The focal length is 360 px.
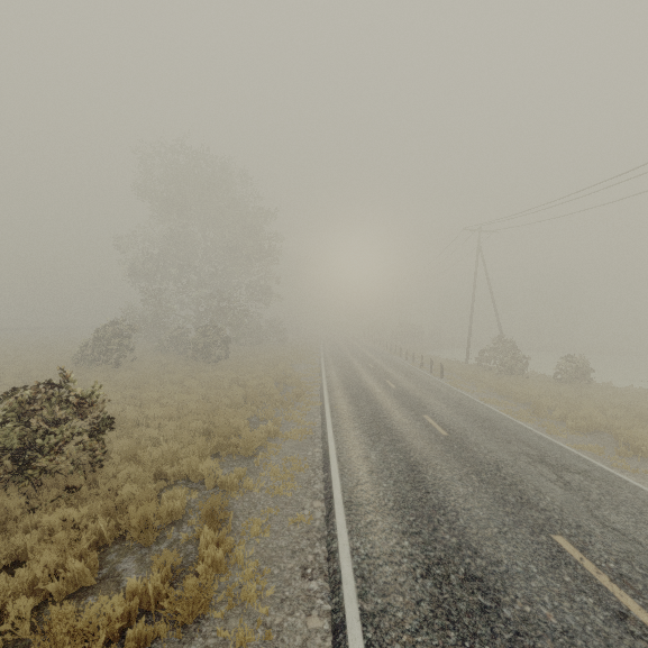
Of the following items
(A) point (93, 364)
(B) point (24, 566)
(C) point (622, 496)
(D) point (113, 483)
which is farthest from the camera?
(A) point (93, 364)

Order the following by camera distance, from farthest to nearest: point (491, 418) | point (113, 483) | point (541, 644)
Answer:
point (491, 418)
point (113, 483)
point (541, 644)

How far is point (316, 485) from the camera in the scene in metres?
8.23

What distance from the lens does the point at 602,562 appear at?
5676mm

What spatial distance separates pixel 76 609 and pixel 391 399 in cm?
1329

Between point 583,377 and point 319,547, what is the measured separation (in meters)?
24.3

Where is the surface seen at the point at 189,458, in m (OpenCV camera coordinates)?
(-3.16, 3.15, 8.44)

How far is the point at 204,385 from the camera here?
1841 cm

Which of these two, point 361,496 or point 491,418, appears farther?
point 491,418

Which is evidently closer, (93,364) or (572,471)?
(572,471)

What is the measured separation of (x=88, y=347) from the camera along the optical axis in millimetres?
21406

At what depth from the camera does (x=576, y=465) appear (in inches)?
382

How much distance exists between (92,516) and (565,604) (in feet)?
24.1

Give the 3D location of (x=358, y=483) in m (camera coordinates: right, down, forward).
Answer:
(0.76, 3.53, 8.07)

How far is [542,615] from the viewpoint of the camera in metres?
4.60

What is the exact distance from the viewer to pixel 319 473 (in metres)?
8.87

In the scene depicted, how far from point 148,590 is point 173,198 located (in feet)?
107

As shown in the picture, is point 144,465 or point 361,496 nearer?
point 361,496

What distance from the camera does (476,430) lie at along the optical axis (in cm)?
1214
